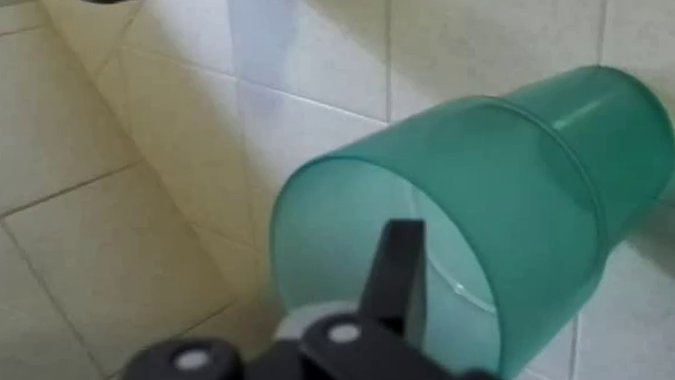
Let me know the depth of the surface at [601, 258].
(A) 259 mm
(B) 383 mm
A
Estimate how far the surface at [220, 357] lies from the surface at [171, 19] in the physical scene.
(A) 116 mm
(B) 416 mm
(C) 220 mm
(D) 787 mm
B
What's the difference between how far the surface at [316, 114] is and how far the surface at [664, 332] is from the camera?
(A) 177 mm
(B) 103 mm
B
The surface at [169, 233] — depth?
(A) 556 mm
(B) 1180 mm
A
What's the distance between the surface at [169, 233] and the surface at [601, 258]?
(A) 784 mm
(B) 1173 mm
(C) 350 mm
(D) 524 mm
C
